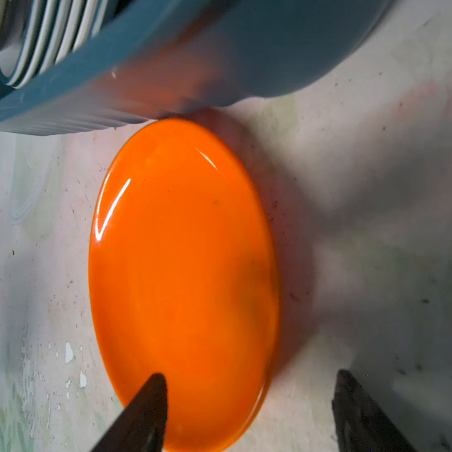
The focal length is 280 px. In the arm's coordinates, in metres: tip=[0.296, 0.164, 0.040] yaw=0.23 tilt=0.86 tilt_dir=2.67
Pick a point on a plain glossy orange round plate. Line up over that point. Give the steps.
Plain glossy orange round plate: at (185, 267)
Where the gripper would land: (266, 371)
Gap right in the picture ≈ -0.053 m
Gap up in the picture ≈ 0.033 m
Picture right, in the arm's axes = (cos(yaw), sin(yaw)) = (cos(0.23), sin(0.23)) = (0.974, 0.228)
Picture up, in the arm's axes = (-sin(yaw), cos(yaw)) = (-0.228, 0.974)
Move = gap right * picture right + gap up * picture up = -0.053 * (0.974, 0.228) + 0.033 * (-0.228, 0.974) = (-0.059, 0.020) m
New position = tip + move = (0.296, 0.164) + (-0.059, 0.020) = (0.237, 0.184) m
Distance to move = sqrt((-0.059)^2 + 0.020^2) = 0.062 m
Lined up to begin with (within 0.02 m)? 0.062 >= 0.02, so no
